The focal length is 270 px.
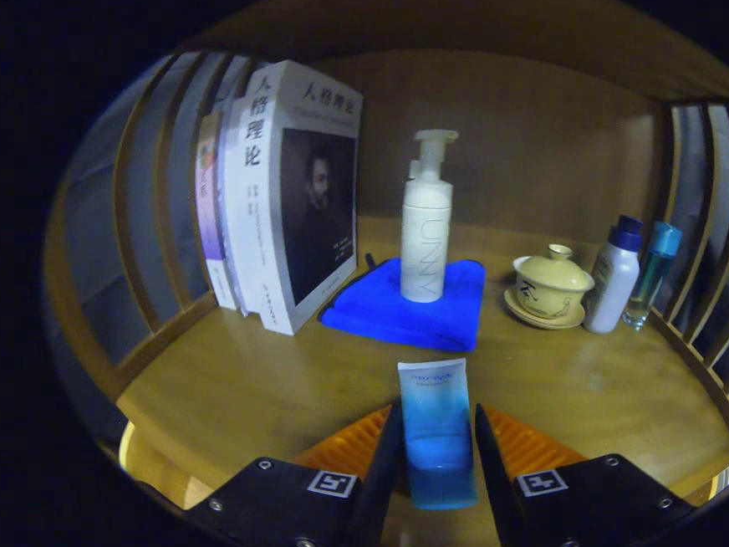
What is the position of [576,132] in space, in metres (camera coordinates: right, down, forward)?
(0.224, -0.200, 0.204)

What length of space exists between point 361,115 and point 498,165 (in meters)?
0.178

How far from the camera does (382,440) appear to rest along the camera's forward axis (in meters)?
0.102

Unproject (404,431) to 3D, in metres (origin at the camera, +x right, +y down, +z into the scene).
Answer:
(0.015, 0.092, 0.118)

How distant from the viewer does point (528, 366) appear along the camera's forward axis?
0.565 feet

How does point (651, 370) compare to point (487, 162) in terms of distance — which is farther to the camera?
point (487, 162)

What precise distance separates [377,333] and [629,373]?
23.1 centimetres

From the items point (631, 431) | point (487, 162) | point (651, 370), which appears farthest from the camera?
point (487, 162)

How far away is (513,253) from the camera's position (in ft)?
0.983

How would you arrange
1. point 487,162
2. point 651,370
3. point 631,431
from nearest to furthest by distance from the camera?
1. point 631,431
2. point 651,370
3. point 487,162

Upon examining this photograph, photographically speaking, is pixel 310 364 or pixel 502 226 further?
pixel 502 226

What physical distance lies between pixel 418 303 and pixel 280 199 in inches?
5.98

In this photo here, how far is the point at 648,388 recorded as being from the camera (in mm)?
111

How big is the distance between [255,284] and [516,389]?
0.740 feet

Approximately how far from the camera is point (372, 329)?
0.736 ft

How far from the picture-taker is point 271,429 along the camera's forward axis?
14.2cm

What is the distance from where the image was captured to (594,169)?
0.215 m

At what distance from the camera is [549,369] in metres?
0.165

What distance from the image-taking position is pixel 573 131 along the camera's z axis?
0.205 meters

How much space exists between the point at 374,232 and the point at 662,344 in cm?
38.5

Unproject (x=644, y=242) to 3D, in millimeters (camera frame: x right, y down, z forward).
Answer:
(355, -61, 215)

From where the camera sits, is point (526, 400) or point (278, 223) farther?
point (278, 223)

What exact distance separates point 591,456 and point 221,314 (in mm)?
353
